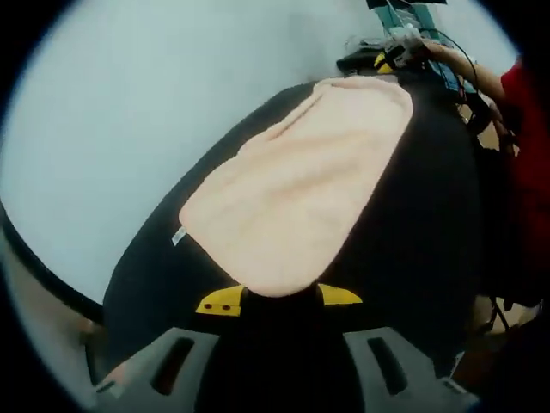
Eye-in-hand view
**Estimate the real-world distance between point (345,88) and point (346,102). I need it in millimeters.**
approx 146 millimeters

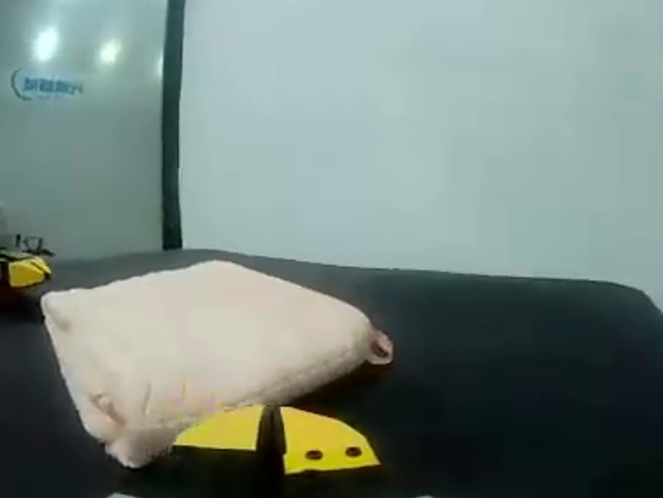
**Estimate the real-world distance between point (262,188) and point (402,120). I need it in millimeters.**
approx 415 millimeters

